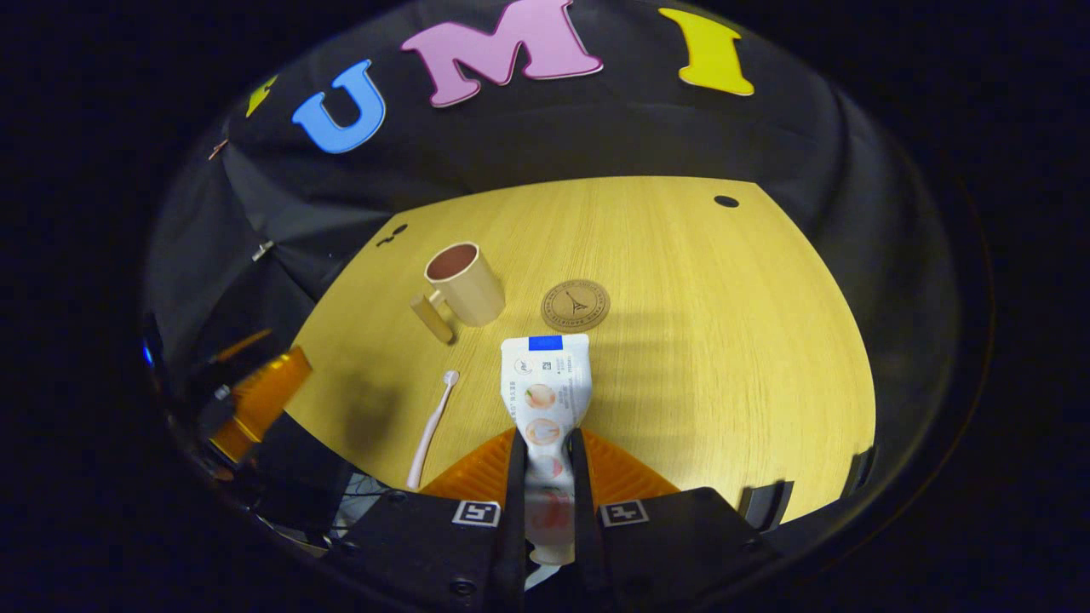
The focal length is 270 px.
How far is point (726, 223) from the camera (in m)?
0.398
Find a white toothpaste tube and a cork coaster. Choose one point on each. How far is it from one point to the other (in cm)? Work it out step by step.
White toothpaste tube: pixel (547, 360), depth ~ 13.1 cm
Cork coaster: pixel (576, 300), depth ~ 35.6 cm
Offset in the image plane ~ 6.0 cm
Depth offset = 35.6 - 13.1 = 22.5 cm
Total distance = sqrt(offset in the image plane**2 + depth offset**2) = sqrt(6.0**2 + 22.5**2) = 23.3 cm
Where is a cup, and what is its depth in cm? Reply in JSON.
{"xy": [460, 275], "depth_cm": 30.0}
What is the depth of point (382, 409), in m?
0.306
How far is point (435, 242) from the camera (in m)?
0.582
